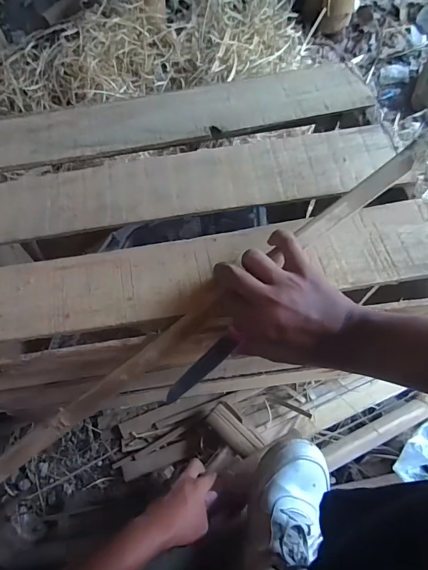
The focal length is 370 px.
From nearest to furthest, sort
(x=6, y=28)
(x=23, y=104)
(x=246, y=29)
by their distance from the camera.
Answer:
1. (x=23, y=104)
2. (x=246, y=29)
3. (x=6, y=28)

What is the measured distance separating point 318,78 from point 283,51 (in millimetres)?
542

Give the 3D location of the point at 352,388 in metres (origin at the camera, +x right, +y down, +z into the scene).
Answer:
(0.251, 0.196, 0.697)

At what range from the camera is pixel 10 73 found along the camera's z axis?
32.31 inches

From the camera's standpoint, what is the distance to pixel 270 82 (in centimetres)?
53.9

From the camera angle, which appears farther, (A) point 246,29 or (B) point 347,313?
(A) point 246,29

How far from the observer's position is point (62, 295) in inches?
14.85

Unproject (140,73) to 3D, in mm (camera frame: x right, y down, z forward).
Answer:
(-184, -510, 930)

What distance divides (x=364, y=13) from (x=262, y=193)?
1081 millimetres

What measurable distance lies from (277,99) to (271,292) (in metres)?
0.319

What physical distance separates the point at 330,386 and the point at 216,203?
1.490 feet

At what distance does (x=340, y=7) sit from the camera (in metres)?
1.121

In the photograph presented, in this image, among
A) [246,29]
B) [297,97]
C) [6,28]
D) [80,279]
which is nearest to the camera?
[80,279]

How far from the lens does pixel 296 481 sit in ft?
1.592

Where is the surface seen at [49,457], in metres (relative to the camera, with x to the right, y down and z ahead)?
(-0.313, 0.328, 0.637)

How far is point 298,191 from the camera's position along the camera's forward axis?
17.63 inches

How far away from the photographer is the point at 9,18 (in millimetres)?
1179

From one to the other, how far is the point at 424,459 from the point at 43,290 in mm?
607

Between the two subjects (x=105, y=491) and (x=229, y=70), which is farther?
(x=229, y=70)

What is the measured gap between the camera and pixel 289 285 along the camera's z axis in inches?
13.08

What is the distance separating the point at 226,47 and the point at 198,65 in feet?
0.265

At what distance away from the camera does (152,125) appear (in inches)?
19.57
